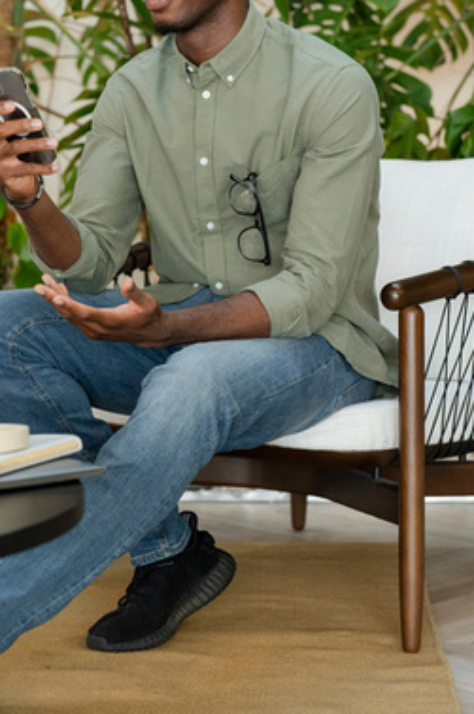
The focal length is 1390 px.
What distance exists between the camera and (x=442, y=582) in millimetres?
2495

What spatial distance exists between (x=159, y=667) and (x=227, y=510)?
1178 millimetres

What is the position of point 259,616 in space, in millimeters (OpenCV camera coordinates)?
(36, 416, 2250)

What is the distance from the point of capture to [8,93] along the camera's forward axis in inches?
72.1

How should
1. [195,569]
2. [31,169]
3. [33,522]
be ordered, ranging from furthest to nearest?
[195,569] > [31,169] > [33,522]

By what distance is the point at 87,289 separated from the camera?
2.25 meters

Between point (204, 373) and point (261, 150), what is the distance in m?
0.48

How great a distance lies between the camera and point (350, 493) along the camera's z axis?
2.21 m

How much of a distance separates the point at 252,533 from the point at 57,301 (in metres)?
1.15

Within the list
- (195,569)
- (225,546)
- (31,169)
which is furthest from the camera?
(225,546)

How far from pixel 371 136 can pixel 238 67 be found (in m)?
0.25

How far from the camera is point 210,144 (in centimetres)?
220

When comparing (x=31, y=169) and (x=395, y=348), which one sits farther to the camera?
(x=395, y=348)

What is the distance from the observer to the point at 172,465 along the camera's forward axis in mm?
1814

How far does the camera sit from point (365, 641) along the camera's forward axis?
2116 millimetres

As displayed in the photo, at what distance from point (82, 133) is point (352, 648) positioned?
194 cm

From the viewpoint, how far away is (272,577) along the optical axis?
250 cm

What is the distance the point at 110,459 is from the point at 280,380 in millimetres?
321

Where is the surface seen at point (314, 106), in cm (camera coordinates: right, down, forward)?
(12, -38, 214)

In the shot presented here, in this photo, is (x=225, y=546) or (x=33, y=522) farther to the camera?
(x=225, y=546)

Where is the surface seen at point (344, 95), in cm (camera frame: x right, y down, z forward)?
(17, -40, 213)

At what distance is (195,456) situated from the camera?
1852 mm

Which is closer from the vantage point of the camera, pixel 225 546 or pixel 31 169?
pixel 31 169
